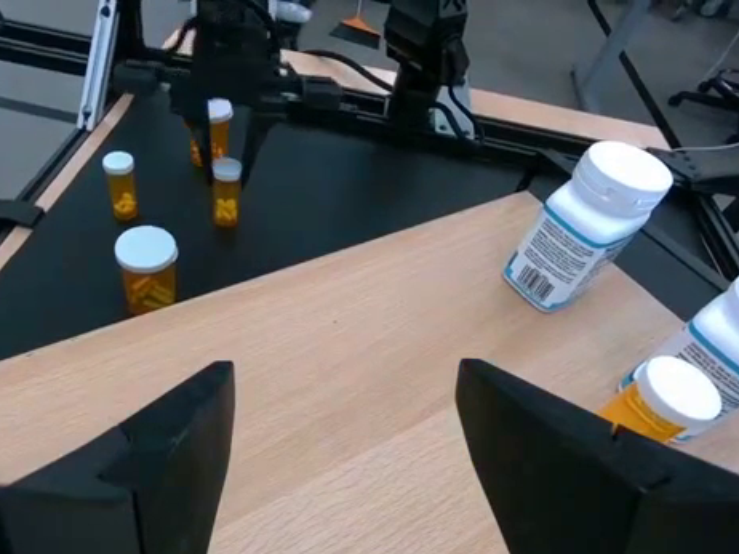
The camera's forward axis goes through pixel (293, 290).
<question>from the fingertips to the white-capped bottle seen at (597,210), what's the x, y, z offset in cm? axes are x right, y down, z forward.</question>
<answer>(13.3, -5.6, 13.4)</answer>
